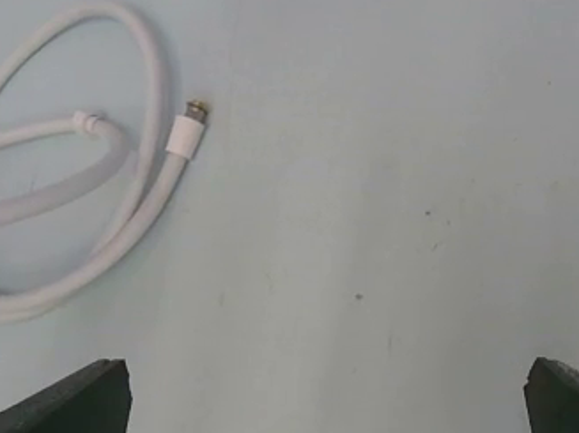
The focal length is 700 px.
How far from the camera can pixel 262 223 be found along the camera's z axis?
48.3cm

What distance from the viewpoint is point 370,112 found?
1.532ft

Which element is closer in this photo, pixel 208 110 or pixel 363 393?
pixel 363 393

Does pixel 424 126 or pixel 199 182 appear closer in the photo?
pixel 424 126

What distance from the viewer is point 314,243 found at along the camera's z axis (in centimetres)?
45.6

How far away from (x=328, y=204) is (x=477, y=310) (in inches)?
4.94

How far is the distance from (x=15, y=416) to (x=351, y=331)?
325mm

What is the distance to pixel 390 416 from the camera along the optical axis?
391mm

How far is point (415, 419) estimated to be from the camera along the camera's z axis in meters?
0.383

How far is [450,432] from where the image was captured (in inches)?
14.57

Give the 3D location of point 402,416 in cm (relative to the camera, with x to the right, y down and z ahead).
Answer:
(6.5, 11.5, 38.7)

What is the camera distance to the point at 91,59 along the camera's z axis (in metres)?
0.633

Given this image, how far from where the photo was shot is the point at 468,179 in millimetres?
415

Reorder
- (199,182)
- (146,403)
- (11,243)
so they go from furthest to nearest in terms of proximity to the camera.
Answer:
1. (11,243)
2. (199,182)
3. (146,403)

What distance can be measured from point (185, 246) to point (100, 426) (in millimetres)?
382

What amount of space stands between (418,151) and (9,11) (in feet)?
1.565

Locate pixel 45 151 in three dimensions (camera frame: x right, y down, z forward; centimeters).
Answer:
(-21.2, -5.6, 62.5)

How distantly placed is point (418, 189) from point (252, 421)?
181mm

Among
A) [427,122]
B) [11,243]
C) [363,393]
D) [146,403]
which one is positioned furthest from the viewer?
[11,243]

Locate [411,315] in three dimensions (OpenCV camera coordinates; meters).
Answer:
(0.073, 0.059, 0.405)

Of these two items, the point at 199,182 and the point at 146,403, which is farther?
the point at 199,182

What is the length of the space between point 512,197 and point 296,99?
17.6 cm

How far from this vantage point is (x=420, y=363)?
1.287ft
